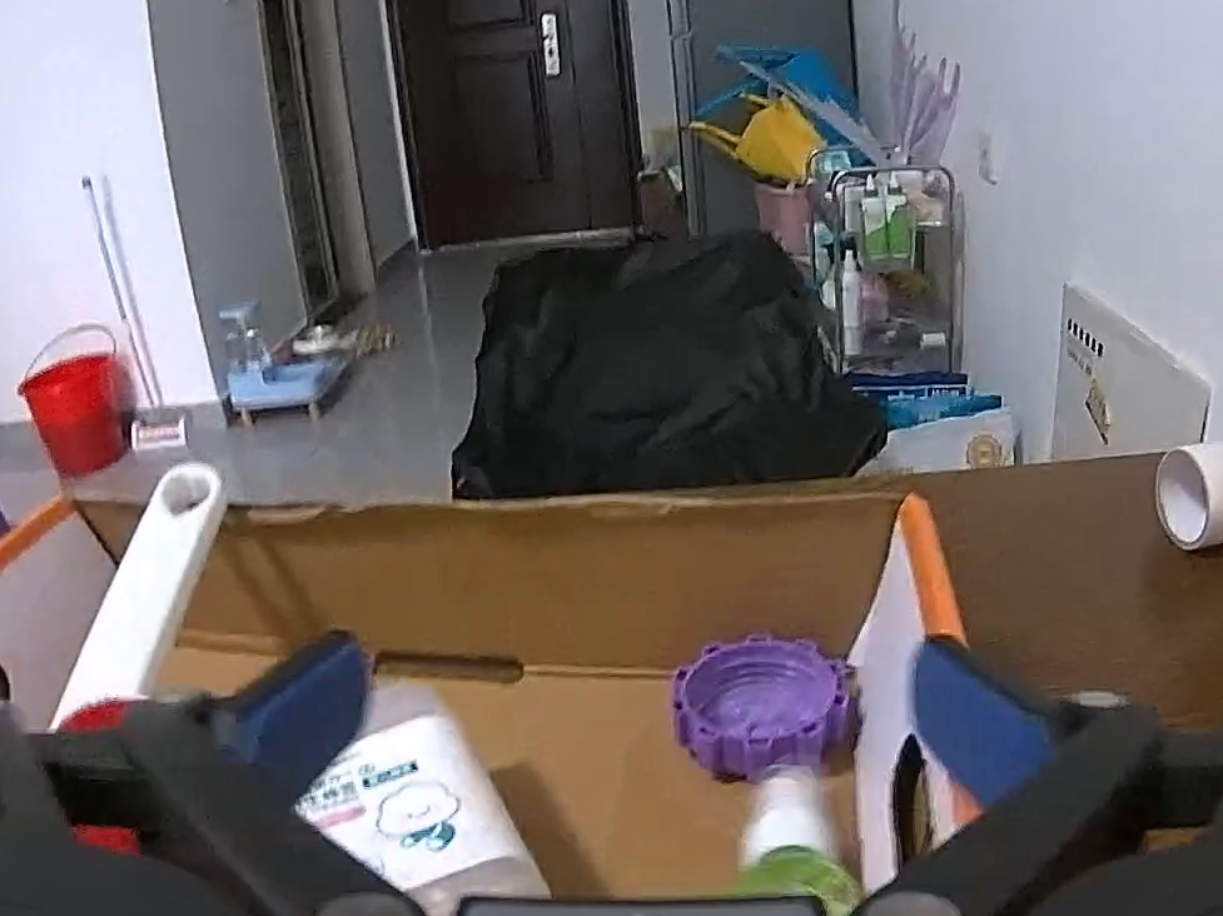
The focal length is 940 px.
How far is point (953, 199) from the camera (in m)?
1.743
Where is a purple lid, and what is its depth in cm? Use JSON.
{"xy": [761, 705], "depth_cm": 27.3}
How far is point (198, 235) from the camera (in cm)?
252.9
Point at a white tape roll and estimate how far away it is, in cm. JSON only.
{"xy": [1206, 496], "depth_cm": 33.3}
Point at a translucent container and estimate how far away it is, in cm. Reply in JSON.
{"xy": [406, 801], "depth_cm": 21.2}
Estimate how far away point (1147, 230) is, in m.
1.006
